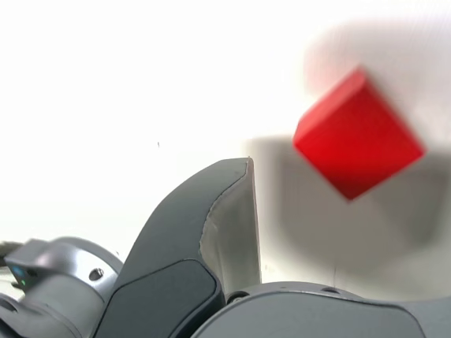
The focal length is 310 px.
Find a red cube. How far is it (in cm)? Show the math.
Position in the image: (351, 135)
Edge pixels: (318, 169), (392, 110)
Span in the image = √((392 − 318)² + (169 − 110)²) = 95 px
Real span ≈ 3.8 cm
Distance from the camera = focal length × real span / span in the image = 310 × 3.8 / 95 = 12.4 cm
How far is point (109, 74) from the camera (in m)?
0.186
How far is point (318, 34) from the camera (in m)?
0.147
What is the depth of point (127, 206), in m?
0.239
